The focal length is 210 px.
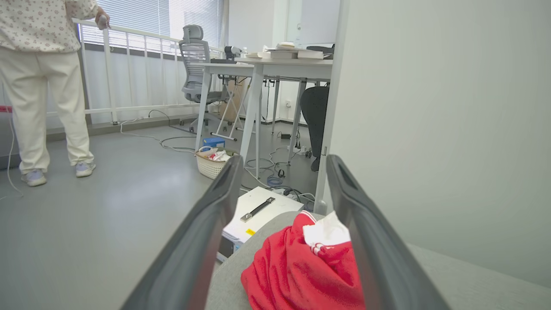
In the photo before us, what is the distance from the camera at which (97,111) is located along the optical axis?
2.245m

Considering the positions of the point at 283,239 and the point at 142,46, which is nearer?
the point at 283,239

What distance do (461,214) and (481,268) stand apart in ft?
0.736

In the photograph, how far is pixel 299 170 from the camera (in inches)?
67.18

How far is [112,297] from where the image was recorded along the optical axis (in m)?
0.654

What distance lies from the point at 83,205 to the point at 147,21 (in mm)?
2265

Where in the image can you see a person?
(47, 85)

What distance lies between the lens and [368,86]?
60.9 centimetres

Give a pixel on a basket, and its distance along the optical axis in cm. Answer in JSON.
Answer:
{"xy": [211, 163], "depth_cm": 141.7}

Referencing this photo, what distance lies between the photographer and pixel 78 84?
1.207 meters

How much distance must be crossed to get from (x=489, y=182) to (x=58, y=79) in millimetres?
1918

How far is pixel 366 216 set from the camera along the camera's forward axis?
0.069 metres

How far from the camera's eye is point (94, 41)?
80.36 inches

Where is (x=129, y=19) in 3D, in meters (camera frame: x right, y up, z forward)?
(-1.609, 1.427, 2.241)

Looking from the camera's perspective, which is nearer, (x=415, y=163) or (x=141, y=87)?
(x=415, y=163)

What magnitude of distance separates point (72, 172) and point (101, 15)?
108.1 centimetres

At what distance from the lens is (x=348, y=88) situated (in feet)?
2.111

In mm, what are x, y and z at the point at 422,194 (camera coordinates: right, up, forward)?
(426, -133, 592)

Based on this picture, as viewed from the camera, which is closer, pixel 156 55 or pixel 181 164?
pixel 181 164
